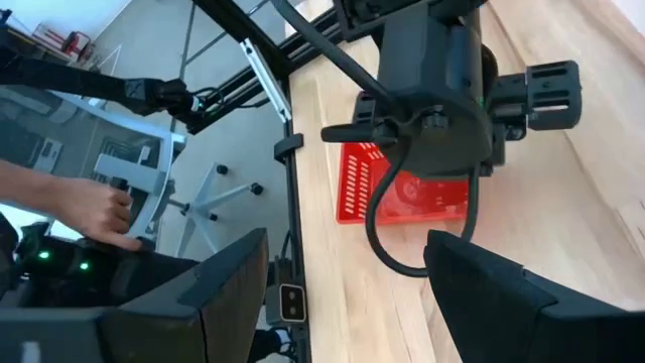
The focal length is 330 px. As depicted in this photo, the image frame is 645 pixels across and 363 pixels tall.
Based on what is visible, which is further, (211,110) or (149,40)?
(149,40)

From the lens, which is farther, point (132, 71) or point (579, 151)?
point (132, 71)

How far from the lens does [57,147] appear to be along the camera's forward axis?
120.5cm

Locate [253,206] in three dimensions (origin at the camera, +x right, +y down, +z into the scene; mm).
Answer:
(-353, 116, 1753)

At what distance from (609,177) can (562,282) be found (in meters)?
0.106

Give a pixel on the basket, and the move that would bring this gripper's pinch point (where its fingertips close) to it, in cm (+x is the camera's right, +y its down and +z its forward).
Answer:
(404, 192), offset (9.4, -0.9, 29.2)

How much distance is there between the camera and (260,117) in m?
2.007

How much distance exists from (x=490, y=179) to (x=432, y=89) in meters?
0.249

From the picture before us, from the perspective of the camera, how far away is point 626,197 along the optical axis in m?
0.285

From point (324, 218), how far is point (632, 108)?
35.0 centimetres

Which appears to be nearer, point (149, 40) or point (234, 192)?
point (234, 192)

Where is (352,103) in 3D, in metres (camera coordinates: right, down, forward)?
(0.051, -0.126, 0.512)

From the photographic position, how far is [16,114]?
1.123 meters

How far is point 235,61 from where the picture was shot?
2.475 meters

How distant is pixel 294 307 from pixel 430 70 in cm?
33.5

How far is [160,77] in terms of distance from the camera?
10.606ft

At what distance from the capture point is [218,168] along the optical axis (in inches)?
79.64

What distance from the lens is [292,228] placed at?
0.489m
